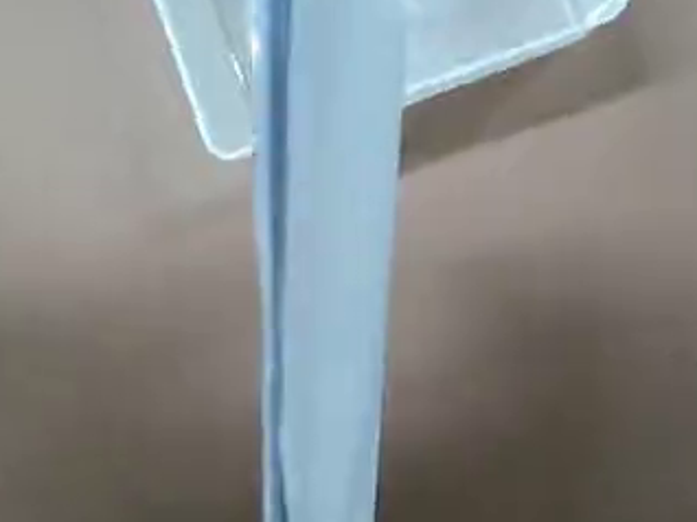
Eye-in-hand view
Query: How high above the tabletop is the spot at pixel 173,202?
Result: It's 0 mm up.
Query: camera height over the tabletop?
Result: The camera is at 579 mm.
